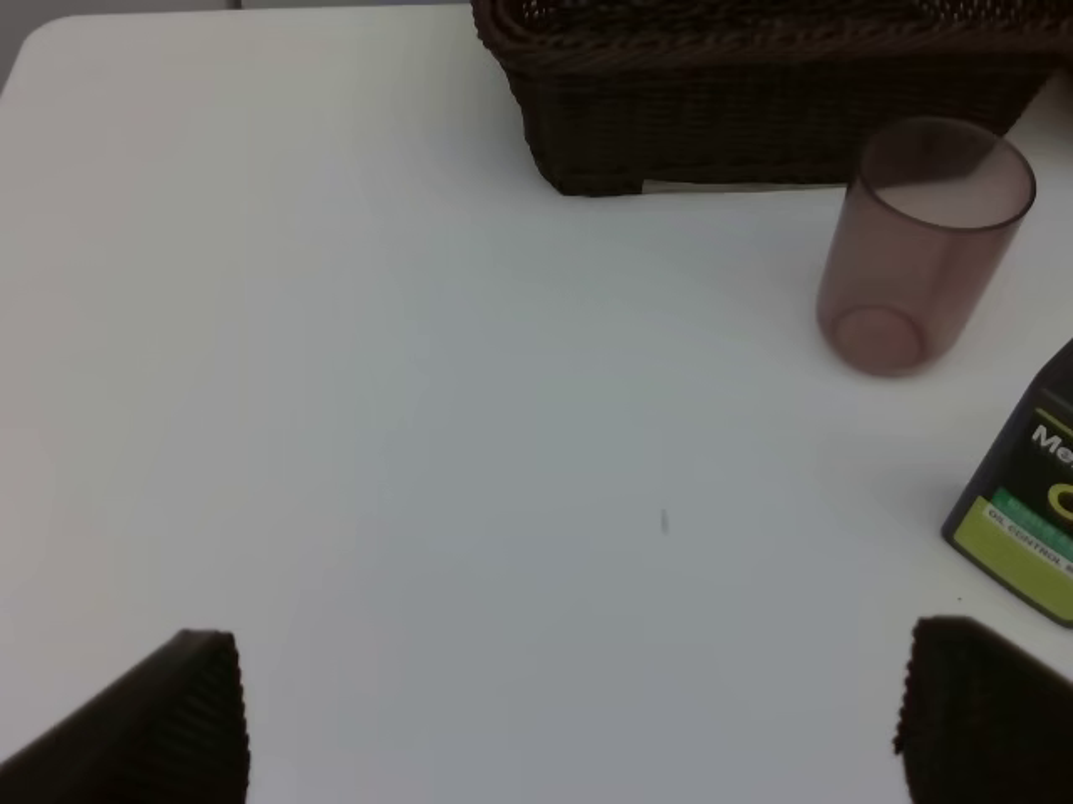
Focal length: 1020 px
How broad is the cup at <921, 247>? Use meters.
0.067 meters
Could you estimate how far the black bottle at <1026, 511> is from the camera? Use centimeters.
37.3 centimeters
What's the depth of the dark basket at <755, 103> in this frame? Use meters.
0.505 meters
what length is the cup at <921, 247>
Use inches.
4.5 inches
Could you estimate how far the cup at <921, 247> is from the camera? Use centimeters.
41.1 centimeters
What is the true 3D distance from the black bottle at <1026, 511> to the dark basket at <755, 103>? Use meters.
0.239 meters
